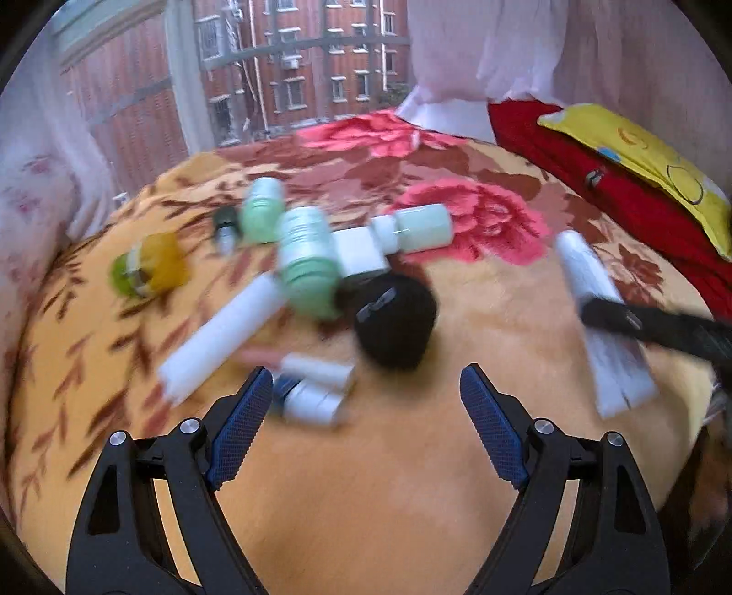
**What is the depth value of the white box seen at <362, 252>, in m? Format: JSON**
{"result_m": 0.234}

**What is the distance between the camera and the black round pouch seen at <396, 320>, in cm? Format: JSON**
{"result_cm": 16.1}

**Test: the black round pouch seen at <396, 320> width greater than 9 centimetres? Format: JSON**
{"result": false}

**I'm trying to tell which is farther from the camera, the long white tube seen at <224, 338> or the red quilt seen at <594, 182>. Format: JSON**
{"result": "red quilt"}

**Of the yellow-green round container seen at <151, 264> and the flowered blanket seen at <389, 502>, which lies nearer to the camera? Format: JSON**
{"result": "flowered blanket"}

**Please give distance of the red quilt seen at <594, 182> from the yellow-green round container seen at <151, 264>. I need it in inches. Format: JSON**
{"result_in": 23.1}

